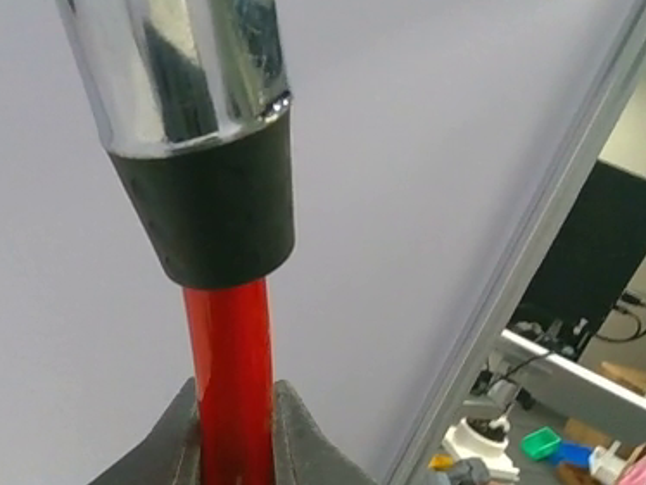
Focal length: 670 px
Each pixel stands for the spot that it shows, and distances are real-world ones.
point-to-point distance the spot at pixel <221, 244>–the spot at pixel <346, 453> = 78.3 centimetres
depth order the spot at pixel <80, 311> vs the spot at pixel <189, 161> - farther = The spot at pixel <80, 311>
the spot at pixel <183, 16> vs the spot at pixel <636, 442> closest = The spot at pixel <183, 16>
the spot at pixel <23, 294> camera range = 61.7 centimetres
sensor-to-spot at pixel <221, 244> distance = 8.2 centimetres
